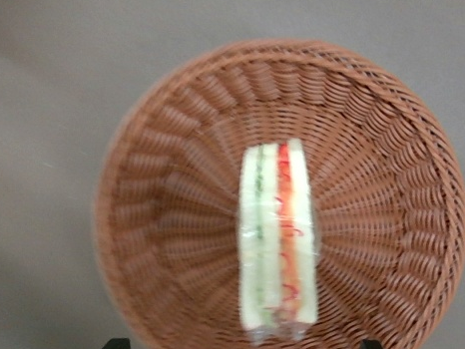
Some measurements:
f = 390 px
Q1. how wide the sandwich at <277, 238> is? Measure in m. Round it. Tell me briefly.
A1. The sandwich at <277, 238> has a width of 0.05 metres.

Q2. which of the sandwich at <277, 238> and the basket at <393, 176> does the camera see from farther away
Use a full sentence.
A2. Seen from the camera, of the sandwich at <277, 238> and the basket at <393, 176> the further one is the basket.

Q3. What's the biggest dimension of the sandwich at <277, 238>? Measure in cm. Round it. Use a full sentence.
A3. From one end to the other, the sandwich at <277, 238> is roughly 14 centimetres.

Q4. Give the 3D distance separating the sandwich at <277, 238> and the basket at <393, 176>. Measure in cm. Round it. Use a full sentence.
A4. Measured in 3D, the distance from the sandwich at <277, 238> to the basket at <393, 176> is 14 centimetres.

